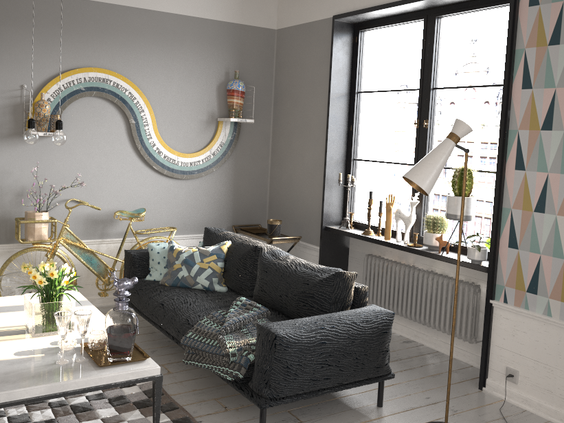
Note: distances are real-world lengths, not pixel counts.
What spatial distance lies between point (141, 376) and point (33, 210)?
273cm

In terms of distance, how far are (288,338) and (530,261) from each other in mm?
1618

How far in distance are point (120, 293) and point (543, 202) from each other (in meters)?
2.48

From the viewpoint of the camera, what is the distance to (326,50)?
5.32m

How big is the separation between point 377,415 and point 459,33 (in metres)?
43.2

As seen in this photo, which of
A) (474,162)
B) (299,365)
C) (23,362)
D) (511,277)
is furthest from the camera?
(474,162)

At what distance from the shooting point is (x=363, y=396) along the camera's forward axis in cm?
381

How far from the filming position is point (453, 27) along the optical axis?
43.2 meters

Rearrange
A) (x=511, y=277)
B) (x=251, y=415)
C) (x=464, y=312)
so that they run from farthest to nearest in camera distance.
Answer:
1. (x=464, y=312)
2. (x=511, y=277)
3. (x=251, y=415)

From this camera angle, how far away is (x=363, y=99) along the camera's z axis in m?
5.47

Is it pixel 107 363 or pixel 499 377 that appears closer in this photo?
pixel 107 363

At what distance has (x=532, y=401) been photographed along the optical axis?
3.73m

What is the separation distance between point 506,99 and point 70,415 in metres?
3.14

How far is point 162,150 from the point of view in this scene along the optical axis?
17.9 feet

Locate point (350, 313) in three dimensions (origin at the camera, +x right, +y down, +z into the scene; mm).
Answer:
(390, 578, 3490)

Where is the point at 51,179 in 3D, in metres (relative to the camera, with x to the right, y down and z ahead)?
(-1.91, -0.27, 5.00)

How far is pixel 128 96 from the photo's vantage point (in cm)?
522

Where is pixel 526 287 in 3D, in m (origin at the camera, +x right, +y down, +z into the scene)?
(1.48, 0.46, 3.75)

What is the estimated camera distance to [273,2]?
233 inches

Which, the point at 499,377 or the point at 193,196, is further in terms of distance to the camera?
the point at 193,196

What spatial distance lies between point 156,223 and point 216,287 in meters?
1.35

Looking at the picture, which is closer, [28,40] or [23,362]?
[23,362]

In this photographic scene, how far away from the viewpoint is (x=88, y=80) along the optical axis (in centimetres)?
502
